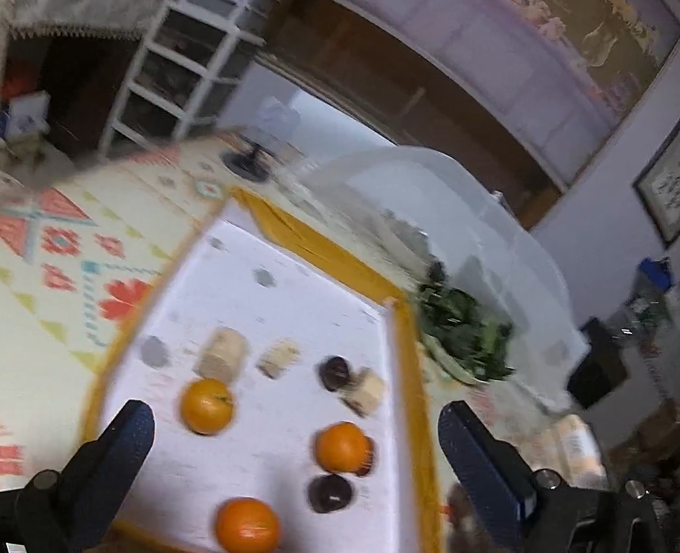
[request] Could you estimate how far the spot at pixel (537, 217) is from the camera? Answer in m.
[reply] 1.462 m
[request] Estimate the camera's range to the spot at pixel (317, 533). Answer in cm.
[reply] 17.8 cm
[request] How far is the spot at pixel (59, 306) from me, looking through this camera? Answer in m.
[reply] 0.174 m
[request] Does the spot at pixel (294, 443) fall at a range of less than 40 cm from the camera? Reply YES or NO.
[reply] YES
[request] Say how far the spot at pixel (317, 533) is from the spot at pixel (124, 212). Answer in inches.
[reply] 11.9 in
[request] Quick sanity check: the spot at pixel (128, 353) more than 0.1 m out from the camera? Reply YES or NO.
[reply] YES
